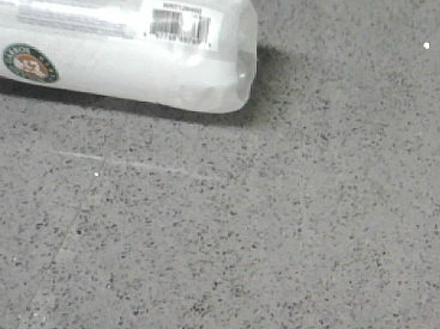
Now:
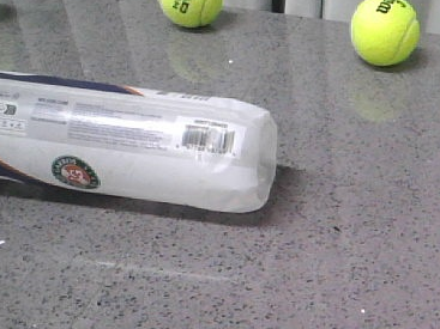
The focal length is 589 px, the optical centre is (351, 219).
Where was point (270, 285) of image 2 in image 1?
[255, 208]
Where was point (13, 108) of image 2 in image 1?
out of view
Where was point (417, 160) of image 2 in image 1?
[414, 45]
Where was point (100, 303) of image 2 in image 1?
[79, 231]
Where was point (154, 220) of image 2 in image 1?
[125, 128]
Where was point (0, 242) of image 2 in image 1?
out of view
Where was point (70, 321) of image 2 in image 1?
[51, 253]
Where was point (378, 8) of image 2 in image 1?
out of view
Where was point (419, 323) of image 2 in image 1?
[408, 252]
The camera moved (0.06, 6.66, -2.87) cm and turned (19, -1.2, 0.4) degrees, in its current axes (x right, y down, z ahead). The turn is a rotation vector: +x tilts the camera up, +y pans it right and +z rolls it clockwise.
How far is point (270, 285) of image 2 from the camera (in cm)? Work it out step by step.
In image 1: (255, 208)
Lens distortion: small
Corrected for the turn = (255, 208) rotated by (-19, 1.2, -0.4) degrees = (264, 410)
Disparity in y = 410 − 285 = 125 px
Pixels from centre = 410 − 219 = 191 px
Depth = (focal length × move down − pixels from centre × move ahead) ÷ disparity = (589 × 6.66 − 191 × (-2.87)) ÷ 125 = (3922.74 − (-548.17)) ÷ 125 = 4470.91 ÷ 125 = 35.8 cm
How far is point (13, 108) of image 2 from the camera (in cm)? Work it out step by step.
In image 1: out of view, so can't triangulate
Depth by eye ≈ 37.8 cm
